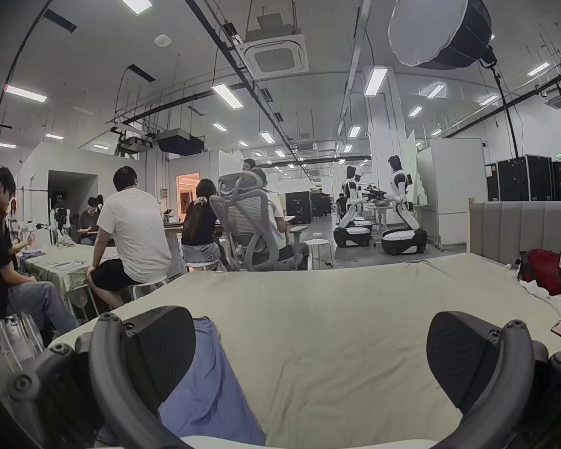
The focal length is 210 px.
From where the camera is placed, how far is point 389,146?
5353 millimetres

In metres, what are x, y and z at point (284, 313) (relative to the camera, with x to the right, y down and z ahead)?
(0.010, 0.351, 0.802)

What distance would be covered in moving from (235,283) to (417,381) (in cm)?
102.5

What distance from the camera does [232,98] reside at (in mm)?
4205

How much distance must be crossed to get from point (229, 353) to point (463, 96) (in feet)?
30.119

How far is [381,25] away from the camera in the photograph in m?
3.134

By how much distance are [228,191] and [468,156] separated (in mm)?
3499

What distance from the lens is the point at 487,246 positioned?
858 mm

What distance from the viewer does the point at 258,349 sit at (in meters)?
0.579

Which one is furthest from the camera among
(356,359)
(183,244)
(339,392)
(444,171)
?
(444,171)

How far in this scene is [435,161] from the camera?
2.576m

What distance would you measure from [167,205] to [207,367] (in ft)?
25.946

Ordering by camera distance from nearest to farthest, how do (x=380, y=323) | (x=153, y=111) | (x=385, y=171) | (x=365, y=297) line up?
(x=380, y=323) < (x=365, y=297) < (x=153, y=111) < (x=385, y=171)

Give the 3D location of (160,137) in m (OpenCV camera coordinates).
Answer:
(-3.912, -2.640, 5.864)

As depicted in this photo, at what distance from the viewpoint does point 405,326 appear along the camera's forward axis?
0.564 metres

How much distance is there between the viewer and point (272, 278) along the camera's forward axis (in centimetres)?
122.8

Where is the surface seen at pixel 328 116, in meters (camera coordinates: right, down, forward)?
(1.799, -4.260, 7.545)

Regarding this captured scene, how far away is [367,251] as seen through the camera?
3.404m

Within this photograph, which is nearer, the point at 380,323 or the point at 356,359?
the point at 356,359

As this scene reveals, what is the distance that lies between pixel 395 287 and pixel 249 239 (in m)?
1.039

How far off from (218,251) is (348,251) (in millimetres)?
2405

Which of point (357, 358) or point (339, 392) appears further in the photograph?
point (357, 358)

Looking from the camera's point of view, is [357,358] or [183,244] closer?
[357,358]
